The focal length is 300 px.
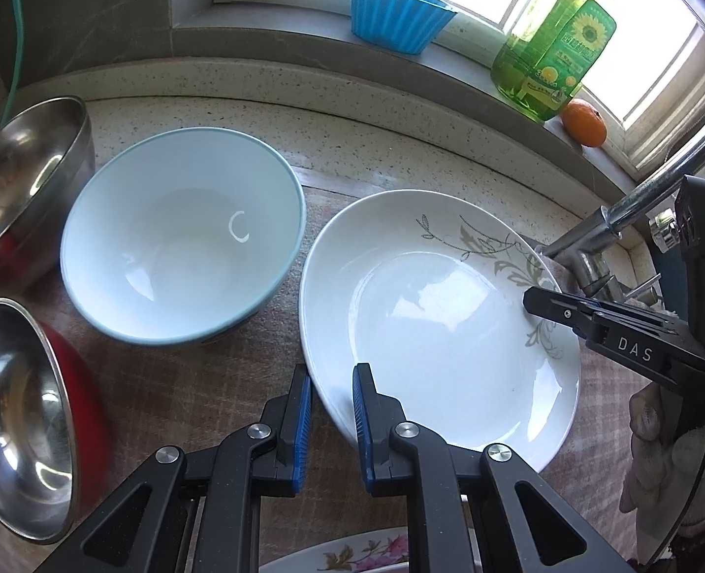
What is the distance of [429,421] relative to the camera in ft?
0.46

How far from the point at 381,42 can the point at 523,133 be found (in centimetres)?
19.1

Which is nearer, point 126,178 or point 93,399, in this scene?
point 93,399

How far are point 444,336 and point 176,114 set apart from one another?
0.32m

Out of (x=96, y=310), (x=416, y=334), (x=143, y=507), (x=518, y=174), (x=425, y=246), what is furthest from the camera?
(x=518, y=174)

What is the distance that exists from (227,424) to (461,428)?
0.12 m

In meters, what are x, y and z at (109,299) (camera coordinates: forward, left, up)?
(0.093, 0.098, -0.005)

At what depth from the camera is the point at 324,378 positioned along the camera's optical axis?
119 mm

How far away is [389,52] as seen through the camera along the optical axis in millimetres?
231

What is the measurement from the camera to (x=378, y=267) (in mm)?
171

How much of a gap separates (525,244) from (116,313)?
0.788 feet

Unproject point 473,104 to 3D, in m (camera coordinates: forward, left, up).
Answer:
(0.266, -0.134, 0.197)

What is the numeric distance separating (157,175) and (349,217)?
10.4cm

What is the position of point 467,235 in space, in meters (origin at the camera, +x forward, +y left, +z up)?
(0.195, -0.079, 0.035)

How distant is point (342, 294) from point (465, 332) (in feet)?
0.26

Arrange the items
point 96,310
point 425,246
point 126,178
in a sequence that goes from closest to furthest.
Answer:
1. point 96,310
2. point 126,178
3. point 425,246

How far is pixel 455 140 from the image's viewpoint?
30.1 cm

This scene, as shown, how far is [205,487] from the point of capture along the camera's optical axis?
0.06 meters

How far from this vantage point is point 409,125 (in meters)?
0.29

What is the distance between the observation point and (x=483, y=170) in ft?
1.06

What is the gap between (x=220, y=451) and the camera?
0.07 meters

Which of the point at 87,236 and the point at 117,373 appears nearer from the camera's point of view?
the point at 87,236

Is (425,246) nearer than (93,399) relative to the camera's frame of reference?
No
